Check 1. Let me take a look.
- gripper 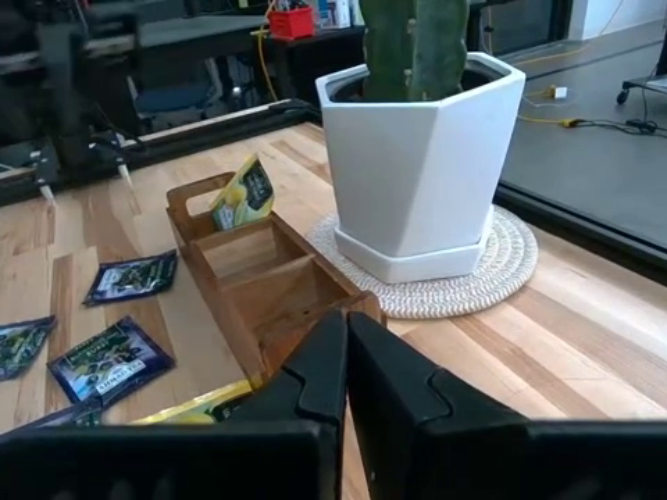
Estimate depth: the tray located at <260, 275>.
Its depth is about 29.8 centimetres.

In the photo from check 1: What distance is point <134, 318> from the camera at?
It's roughly 35.2 centimetres from the lens.

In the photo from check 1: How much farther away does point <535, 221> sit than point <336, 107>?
About 12.9 centimetres further away.

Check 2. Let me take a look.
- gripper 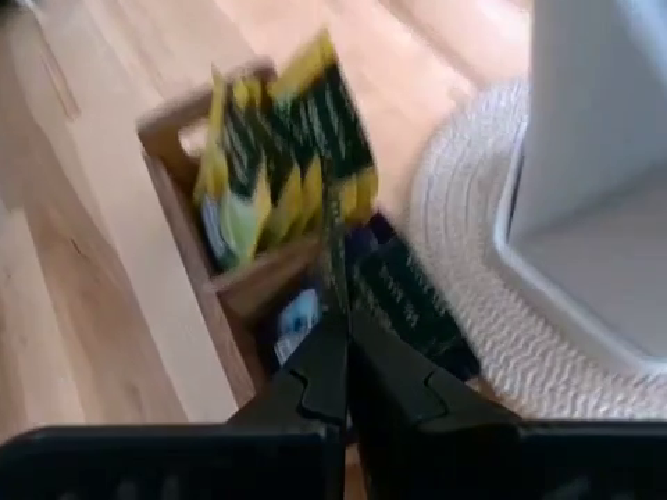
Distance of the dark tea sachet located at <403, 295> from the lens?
That's 14.4 centimetres.

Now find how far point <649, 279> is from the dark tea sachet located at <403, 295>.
The distance is about 6.5 centimetres.

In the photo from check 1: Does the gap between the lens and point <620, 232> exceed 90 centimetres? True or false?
False.

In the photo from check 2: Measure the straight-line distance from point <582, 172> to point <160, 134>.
Straight line: 16.3 centimetres.

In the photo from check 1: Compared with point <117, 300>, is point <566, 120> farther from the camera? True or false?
True.

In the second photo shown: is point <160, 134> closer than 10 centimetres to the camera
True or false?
False.

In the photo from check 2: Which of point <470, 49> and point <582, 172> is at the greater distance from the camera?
The more distant is point <470, 49>.

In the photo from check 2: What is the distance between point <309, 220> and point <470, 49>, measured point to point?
They're about 17.3 centimetres apart.

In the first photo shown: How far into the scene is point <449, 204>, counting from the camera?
I'd say 30.5 centimetres.

